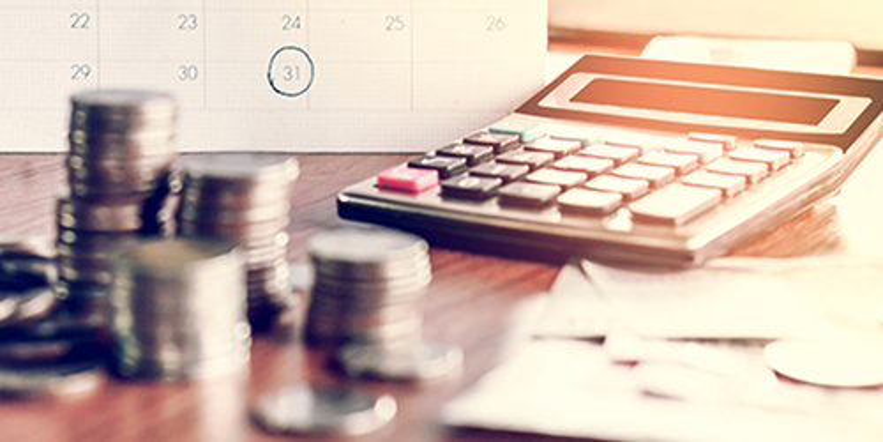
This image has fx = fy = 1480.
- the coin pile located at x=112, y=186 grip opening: 2.2 centimeters.
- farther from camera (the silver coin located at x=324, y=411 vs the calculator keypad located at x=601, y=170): The calculator keypad.
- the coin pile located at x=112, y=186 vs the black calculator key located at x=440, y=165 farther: The black calculator key.
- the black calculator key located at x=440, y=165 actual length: 1.5 centimeters.
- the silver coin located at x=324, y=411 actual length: 2.5 centimeters.
